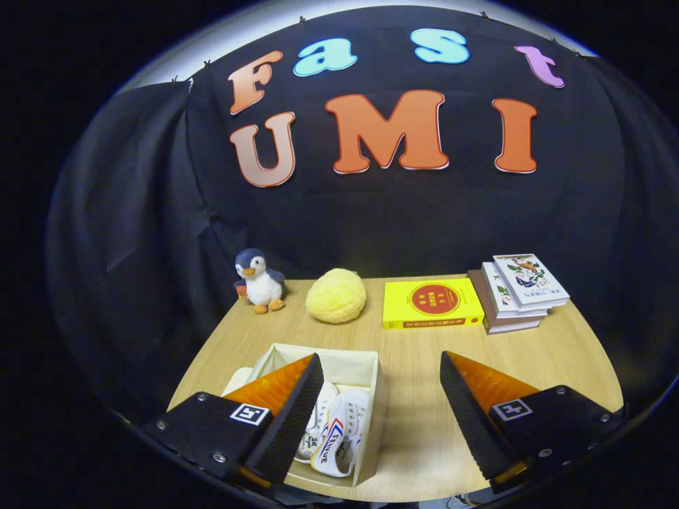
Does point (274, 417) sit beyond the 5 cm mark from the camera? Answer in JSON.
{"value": true}
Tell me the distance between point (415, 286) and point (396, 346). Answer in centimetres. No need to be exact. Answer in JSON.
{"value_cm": 23}
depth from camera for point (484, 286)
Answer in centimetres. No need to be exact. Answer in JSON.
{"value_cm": 59}
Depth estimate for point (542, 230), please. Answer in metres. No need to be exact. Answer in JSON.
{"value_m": 0.62}
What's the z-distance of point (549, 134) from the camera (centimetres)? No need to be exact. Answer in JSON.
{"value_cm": 43}
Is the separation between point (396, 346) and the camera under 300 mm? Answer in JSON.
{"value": false}
